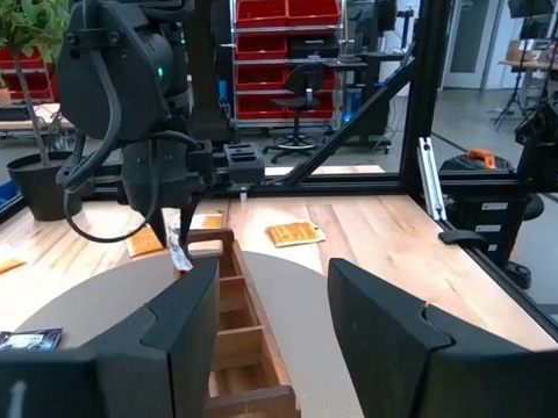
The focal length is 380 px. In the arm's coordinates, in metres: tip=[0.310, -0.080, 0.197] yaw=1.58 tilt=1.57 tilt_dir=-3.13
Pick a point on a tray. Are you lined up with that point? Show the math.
Tray: at (238, 314)
Going straight down, the gripper lands: below the picture
Gap right in the picture ≈ -0.012 m
Gap up in the picture ≈ 0.234 m
Picture right, in the arm's axes = (cos(yaw), sin(yaw)) = (cos(1.58), sin(1.58)) = (-0.009, 1.000)
Picture up, in the arm's axes = (-sin(yaw), cos(yaw)) = (-1.000, -0.009)
Move = gap right × picture right + gap up × picture up = -0.012 × (-0.009, 1.000) + 0.234 × (-1.000, -0.009) = (-0.234, -0.014) m
Goal = tip + move = (0.310, -0.080) + (-0.234, -0.014) = (0.076, -0.094) m
Distance to move = √((-0.234)² + (-0.014)²) = 0.234 m
Lined up (within 0.02 m)? 0.234 ≥ 0.02, so no
